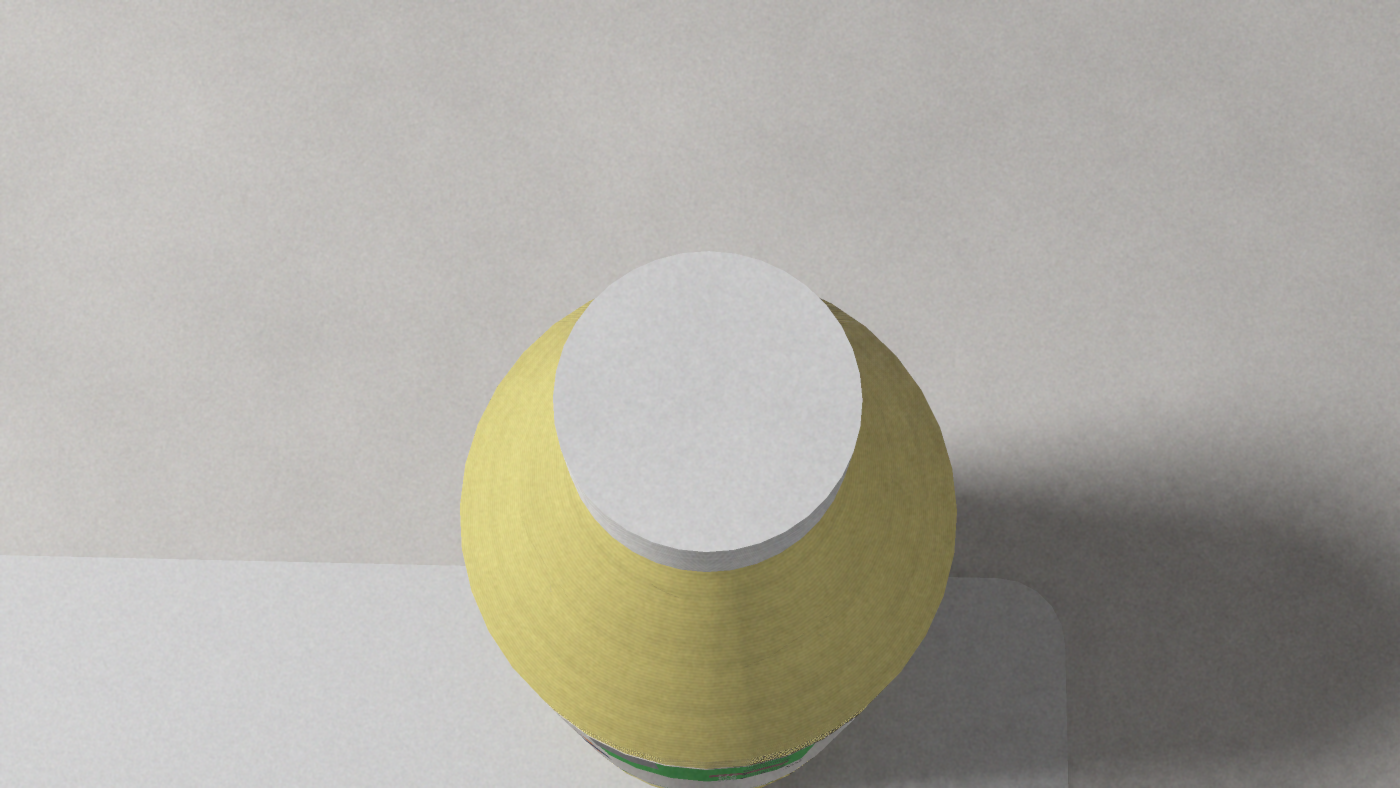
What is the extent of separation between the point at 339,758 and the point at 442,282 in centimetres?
9.9

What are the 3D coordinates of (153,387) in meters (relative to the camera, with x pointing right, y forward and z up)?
(-0.112, 0.386, 0.001)

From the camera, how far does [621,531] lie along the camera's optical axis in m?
0.184

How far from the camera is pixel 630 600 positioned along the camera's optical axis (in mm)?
209

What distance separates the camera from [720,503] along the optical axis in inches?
7.10

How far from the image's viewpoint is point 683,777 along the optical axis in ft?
0.934

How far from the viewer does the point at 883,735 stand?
368 mm

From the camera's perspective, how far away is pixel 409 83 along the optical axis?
0.402 meters

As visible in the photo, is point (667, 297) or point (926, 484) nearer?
point (667, 297)

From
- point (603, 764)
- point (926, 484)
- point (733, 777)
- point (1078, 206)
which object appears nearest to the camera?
point (926, 484)

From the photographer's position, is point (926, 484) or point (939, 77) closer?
point (926, 484)

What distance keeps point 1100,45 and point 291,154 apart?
174 millimetres

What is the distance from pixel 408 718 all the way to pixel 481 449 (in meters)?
0.146

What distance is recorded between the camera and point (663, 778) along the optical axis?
0.303 metres

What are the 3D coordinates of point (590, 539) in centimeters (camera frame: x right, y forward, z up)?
(-1.2, 20.6, -1.6)

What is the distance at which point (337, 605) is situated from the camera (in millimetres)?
374

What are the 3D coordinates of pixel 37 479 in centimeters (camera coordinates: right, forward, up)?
(-13.4, 38.2, -1.7)

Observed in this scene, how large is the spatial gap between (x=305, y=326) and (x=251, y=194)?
0.103ft

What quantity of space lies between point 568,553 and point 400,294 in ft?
0.620

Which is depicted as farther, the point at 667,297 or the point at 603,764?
the point at 603,764

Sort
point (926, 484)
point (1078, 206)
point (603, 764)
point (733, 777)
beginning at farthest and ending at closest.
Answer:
1. point (1078, 206)
2. point (603, 764)
3. point (733, 777)
4. point (926, 484)

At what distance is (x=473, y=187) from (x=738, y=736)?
0.640 ft

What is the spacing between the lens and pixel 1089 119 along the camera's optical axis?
1.309ft
